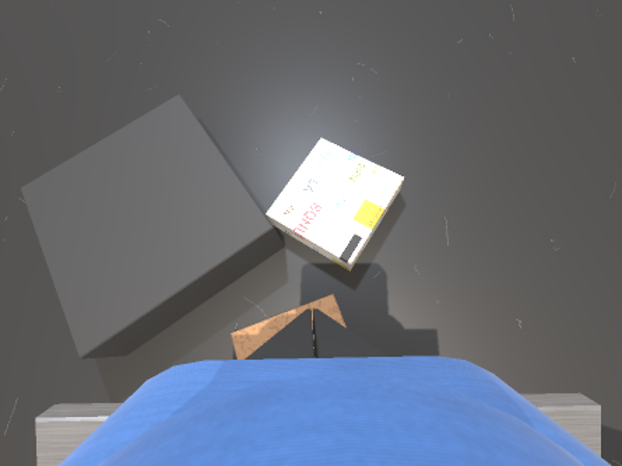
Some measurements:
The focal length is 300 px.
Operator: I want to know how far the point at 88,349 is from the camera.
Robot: About 17.2 centimetres from the camera.
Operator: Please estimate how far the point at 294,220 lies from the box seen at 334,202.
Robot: I get 3.1 centimetres.
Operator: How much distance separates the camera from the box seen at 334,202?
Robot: Around 20.9 centimetres.
